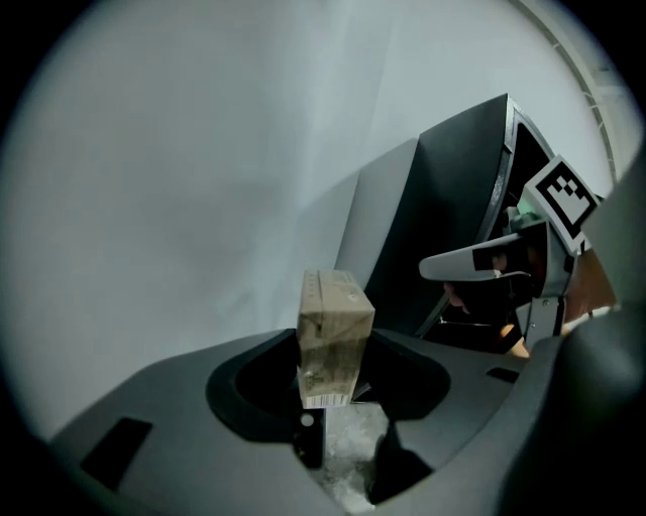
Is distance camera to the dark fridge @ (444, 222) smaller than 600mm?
Yes

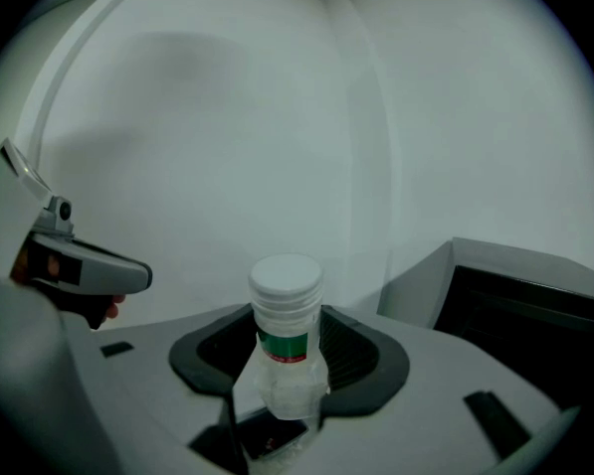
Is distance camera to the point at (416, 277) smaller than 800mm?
Yes

